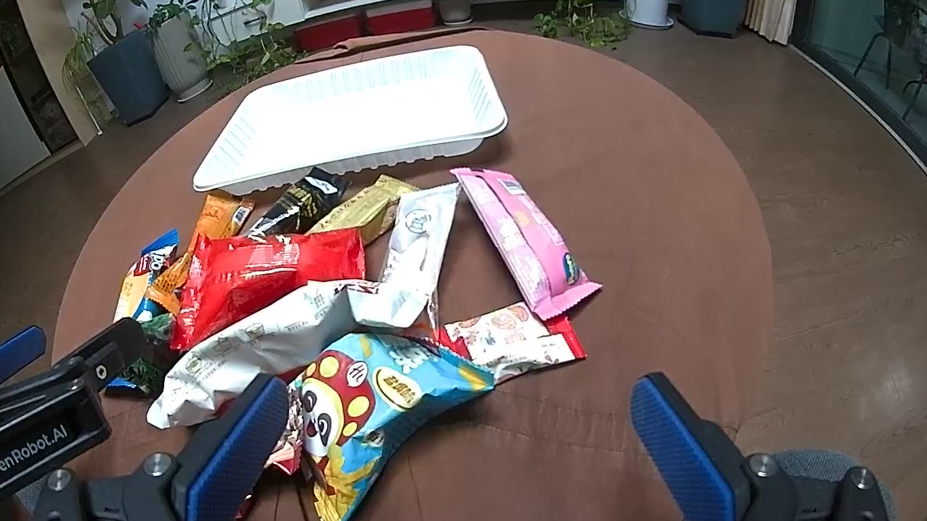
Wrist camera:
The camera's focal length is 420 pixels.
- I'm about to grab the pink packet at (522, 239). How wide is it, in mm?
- 36mm.
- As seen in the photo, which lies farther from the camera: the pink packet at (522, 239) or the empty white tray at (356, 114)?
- The empty white tray.
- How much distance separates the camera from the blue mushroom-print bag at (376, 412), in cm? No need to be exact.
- 16cm.
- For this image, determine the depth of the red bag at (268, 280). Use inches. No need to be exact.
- 8in.
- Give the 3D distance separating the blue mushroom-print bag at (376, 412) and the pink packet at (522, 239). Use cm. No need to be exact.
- 12cm.
